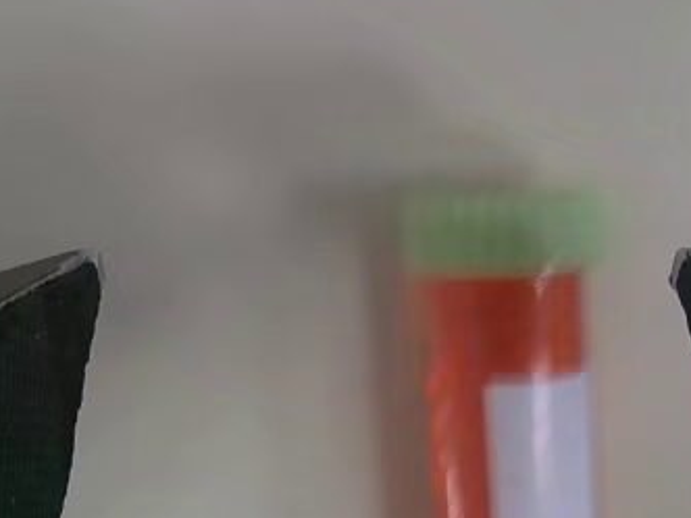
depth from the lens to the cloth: not visible
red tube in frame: YES
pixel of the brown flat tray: not in the image
